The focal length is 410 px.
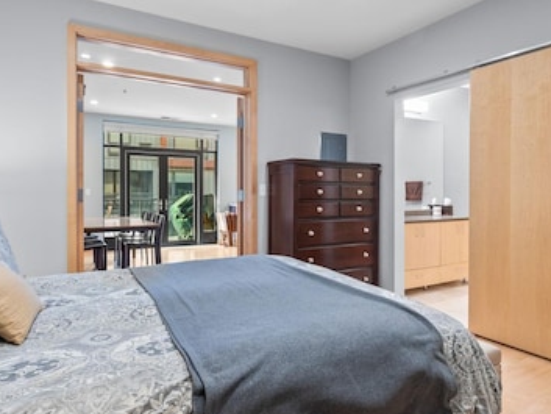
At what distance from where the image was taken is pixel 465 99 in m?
5.55

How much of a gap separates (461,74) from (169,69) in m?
2.70

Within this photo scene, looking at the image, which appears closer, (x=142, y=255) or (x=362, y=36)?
(x=362, y=36)

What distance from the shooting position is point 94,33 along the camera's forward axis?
323 cm

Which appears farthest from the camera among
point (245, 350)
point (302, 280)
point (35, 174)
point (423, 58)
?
point (423, 58)

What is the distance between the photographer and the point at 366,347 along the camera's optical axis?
4.01ft

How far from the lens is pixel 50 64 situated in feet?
10.3

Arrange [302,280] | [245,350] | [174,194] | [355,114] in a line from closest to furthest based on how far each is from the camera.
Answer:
1. [245,350]
2. [302,280]
3. [355,114]
4. [174,194]

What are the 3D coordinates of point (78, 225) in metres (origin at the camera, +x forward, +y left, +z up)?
(3.30, 1.57, -0.14)

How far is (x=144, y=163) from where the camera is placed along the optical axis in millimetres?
8167

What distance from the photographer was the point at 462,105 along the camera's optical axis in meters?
5.55

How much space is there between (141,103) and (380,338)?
252 inches

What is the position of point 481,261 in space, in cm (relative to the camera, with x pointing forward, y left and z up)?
(320, -164, -43)

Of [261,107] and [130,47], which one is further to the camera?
[261,107]

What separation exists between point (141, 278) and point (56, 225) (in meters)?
1.54

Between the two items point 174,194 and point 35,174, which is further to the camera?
point 174,194

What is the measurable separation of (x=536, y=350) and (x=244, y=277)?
88.7 inches

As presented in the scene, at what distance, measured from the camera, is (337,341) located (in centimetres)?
121

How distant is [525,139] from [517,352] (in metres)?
1.54

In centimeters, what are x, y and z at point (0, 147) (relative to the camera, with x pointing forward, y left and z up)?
(301, 200, 44)

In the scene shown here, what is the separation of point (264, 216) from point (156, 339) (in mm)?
2863

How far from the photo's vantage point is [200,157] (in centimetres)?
867

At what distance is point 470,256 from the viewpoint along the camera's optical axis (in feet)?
10.8
